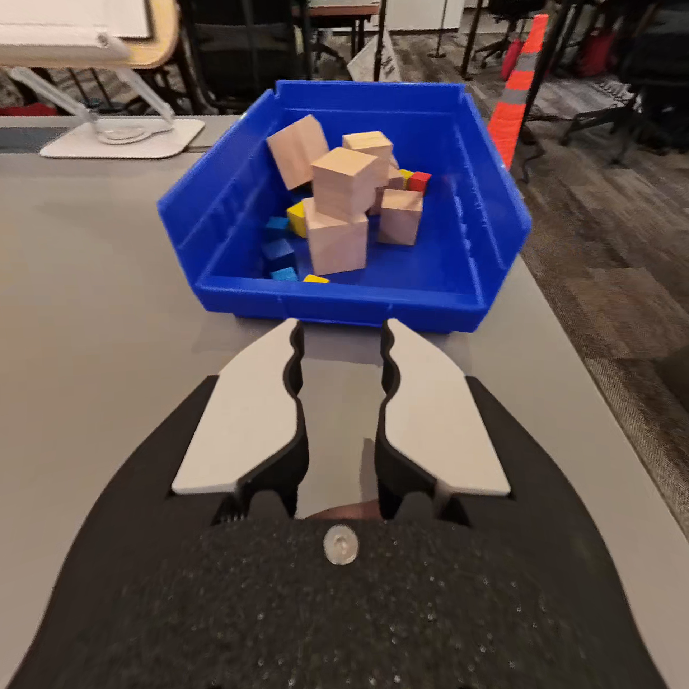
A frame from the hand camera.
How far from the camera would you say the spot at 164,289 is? 27.6 cm
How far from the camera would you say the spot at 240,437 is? 7.2 cm
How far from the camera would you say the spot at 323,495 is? 16.9 cm
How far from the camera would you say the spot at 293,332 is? 11.4 cm
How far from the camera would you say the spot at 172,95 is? 242.8 cm
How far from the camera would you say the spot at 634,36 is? 167.0 cm
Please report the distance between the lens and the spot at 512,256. 16.6 cm
